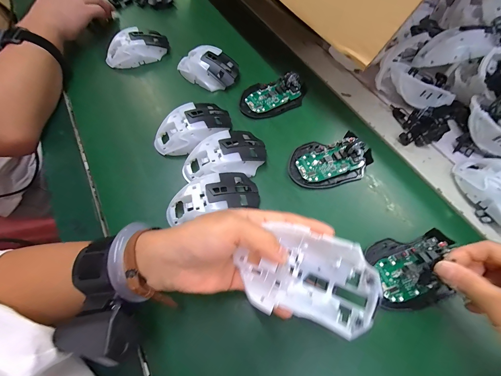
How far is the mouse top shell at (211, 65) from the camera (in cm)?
41.0
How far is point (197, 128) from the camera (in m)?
0.332
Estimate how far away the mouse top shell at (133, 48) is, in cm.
43.5
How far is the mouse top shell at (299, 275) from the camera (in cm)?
19.7
